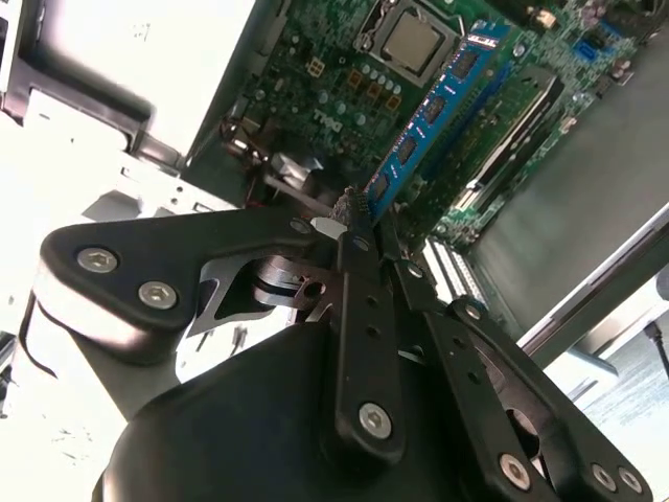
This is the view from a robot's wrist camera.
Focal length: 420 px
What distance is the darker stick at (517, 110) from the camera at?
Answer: Somewhere near 10.9 inches.
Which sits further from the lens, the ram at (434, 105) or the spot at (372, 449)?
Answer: I'd go with the ram at (434, 105).
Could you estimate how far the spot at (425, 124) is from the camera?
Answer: I'd estimate 5.9 inches.
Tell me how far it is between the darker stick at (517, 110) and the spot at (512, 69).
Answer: They're about 2.6 inches apart.
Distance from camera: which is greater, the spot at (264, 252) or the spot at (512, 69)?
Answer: I think the spot at (512, 69).
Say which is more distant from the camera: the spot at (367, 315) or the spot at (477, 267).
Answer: It would be the spot at (477, 267).
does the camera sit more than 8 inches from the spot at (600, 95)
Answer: yes
